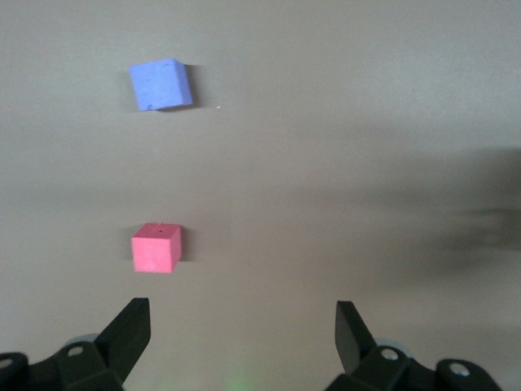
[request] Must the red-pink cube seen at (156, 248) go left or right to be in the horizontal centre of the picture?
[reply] Right
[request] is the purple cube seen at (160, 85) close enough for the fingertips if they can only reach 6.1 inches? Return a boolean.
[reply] False
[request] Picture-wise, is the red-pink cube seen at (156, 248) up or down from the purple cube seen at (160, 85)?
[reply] Down
